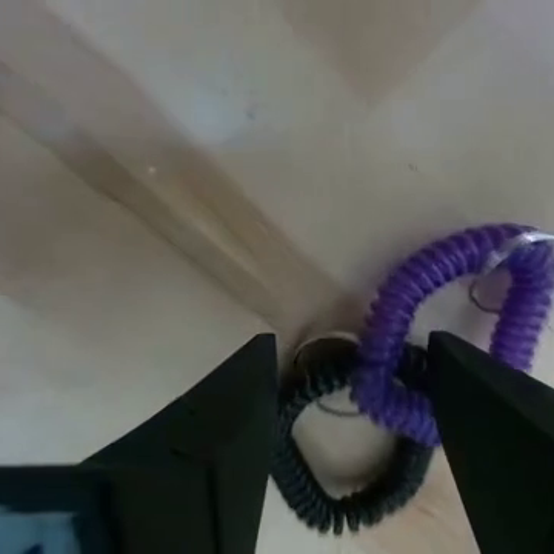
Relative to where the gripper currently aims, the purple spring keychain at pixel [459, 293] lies 25 millimeters to the right and 8 millimeters up.
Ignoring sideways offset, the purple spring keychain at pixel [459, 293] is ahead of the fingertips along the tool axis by 16 millimeters.
